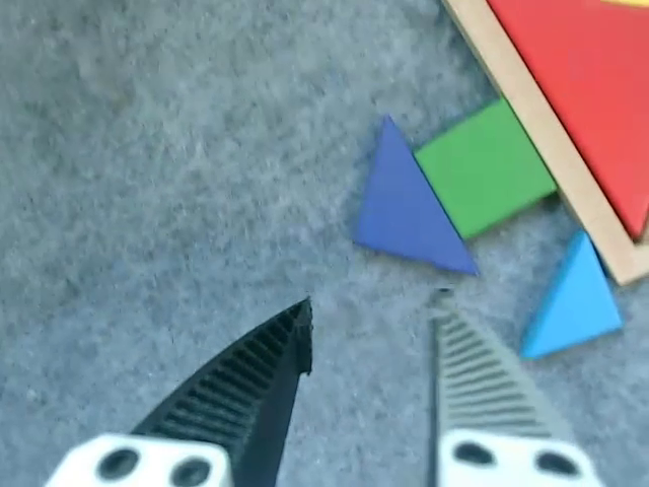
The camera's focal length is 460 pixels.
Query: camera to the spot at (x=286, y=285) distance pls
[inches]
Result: 7.5 in
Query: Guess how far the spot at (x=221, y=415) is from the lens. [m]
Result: 0.088 m
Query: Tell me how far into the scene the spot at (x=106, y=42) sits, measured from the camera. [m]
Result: 0.196 m
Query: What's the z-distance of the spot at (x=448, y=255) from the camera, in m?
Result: 0.165 m
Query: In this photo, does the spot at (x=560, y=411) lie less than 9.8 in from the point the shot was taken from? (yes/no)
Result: yes
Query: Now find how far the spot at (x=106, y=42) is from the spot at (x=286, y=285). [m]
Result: 0.129 m
